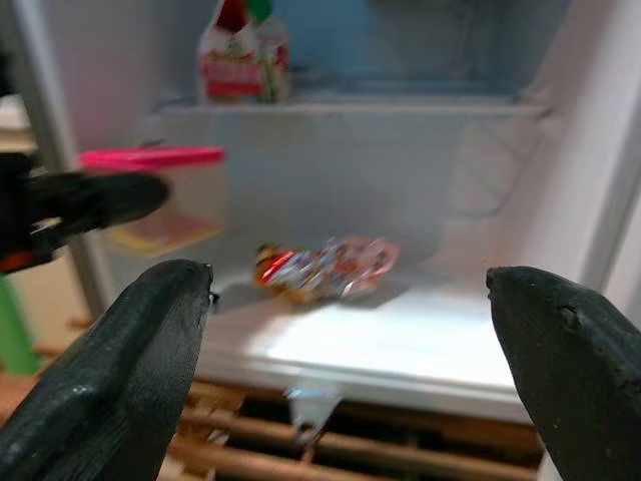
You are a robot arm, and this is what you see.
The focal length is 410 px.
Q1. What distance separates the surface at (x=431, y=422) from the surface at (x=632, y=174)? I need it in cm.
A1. 23.4

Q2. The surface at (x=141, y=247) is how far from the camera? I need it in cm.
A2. 29.3

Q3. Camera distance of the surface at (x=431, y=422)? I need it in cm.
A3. 33.3

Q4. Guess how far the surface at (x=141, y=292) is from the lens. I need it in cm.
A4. 7.3

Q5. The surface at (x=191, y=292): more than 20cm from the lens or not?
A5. nope

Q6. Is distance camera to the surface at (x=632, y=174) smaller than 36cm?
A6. yep

